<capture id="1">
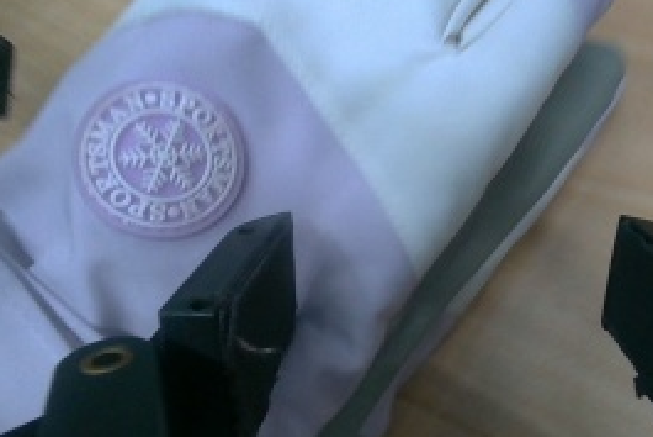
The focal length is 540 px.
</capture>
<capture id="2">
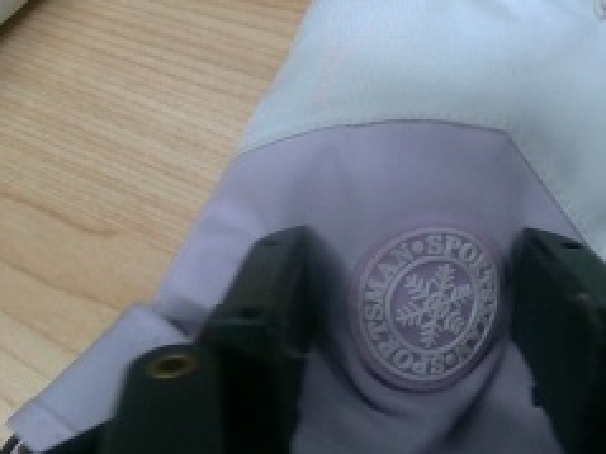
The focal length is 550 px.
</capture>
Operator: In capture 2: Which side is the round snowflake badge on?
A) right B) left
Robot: A)
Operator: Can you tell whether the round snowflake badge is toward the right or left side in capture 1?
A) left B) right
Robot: A)
